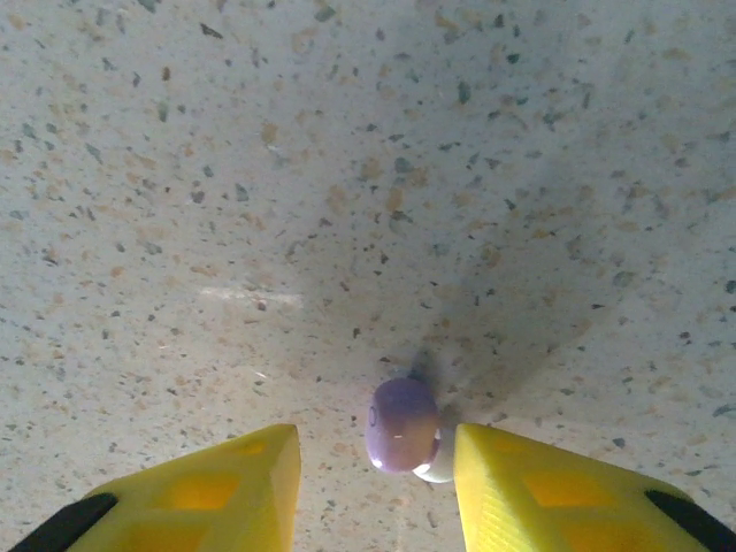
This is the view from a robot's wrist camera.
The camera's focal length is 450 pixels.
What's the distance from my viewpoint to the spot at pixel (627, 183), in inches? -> 3 in
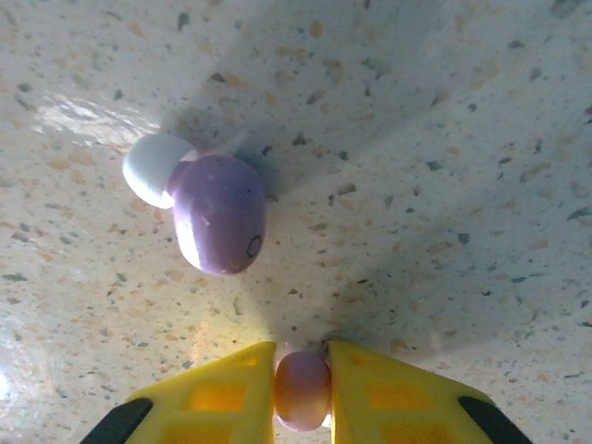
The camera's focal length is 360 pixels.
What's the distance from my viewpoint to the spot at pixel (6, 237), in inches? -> 3 in
